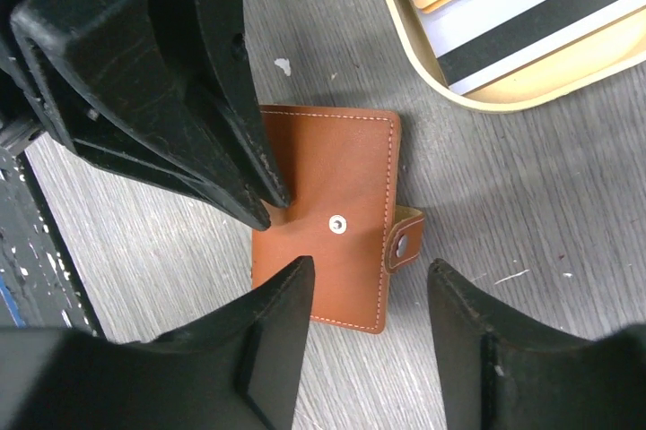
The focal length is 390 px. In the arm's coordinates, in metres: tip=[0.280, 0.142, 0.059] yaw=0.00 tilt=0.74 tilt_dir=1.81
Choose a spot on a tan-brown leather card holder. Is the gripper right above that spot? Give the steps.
Tan-brown leather card holder: pixel (344, 224)
Spot straight below the gripper: (381, 251)
Offset right in the image ≈ -0.017 m
Offset up in the image ≈ 0.011 m
Image right, in the arm's axes = (cos(yaw), sin(yaw)) = (cos(0.00), sin(0.00)) = (1.000, 0.000)
Image up, in the arm's axes = (-sin(yaw), cos(yaw)) = (0.000, 1.000)
Move = offset right × image right + offset up × image up = -0.017 × (1.000, 0.000) + 0.011 × (0.000, 1.000) = (-0.017, 0.011) m
Target = tip + move = (0.280, 0.142) + (-0.017, 0.011) = (0.263, 0.153) m
Distance to move = √((-0.017)² + 0.011²) = 0.02025 m
Lined up (within 0.02 m)? 0.02025 ≥ 0.02, so no
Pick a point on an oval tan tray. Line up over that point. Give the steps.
Oval tan tray: pixel (630, 40)
Spot straight below the gripper: (381, 251)
Offset right in the image ≈ 0.097 m
Offset up in the image ≈ 0.086 m
Image right, in the arm's axes = (cos(yaw), sin(yaw)) = (cos(0.00), sin(0.00)) = (1.000, 0.000)
Image up, in the arm's axes = (-sin(yaw), cos(yaw)) = (0.000, 1.000)
Move = offset right × image right + offset up × image up = 0.097 × (1.000, 0.000) + 0.086 × (0.000, 1.000) = (0.097, 0.086) m
Target = tip + move = (0.280, 0.142) + (0.097, 0.086) = (0.377, 0.228) m
Distance to move = √(0.097² + 0.086²) = 0.130 m
Lined up before moving (within 0.02 m)? 0.130 ≥ 0.02, so no
